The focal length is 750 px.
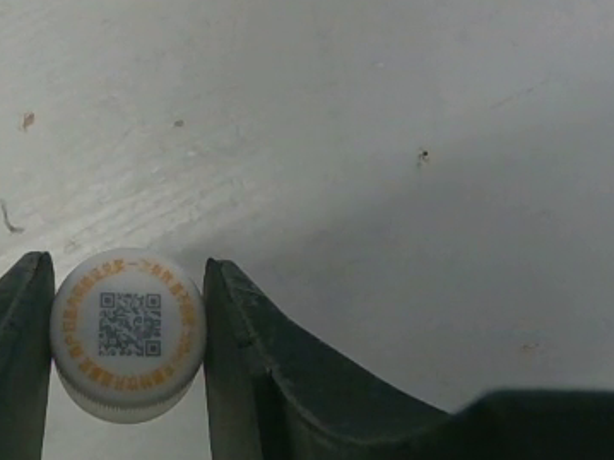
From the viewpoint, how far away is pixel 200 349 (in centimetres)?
13.0

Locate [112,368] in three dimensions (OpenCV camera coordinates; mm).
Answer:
(-33, 24, 124)

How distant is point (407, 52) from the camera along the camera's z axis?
19.9cm

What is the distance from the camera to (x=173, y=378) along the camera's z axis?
12.6cm

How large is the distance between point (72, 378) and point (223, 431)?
29 mm

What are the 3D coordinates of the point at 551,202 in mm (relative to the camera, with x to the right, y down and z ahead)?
(59, -7, 201)

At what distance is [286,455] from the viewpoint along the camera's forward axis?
6.9cm

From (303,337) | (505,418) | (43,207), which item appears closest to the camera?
(505,418)

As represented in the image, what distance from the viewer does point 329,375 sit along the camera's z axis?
9.1 centimetres

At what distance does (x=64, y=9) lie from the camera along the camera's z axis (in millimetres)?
196

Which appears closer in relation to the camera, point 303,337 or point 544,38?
point 303,337

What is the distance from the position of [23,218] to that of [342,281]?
0.088 meters

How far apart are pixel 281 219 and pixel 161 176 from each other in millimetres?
34

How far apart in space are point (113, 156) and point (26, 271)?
0.248 feet

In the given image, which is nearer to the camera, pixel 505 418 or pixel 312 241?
pixel 505 418

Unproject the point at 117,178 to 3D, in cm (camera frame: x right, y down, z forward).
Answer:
(-5.1, -1.4, 19.7)

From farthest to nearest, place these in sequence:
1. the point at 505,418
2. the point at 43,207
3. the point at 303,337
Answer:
the point at 43,207
the point at 303,337
the point at 505,418

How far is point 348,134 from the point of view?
0.199 m

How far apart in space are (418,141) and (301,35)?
0.041 metres

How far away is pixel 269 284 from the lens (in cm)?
19.8

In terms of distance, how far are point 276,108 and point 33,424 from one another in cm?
11.1

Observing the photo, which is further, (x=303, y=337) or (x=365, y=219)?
(x=365, y=219)

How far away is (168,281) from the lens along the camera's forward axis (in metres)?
0.133
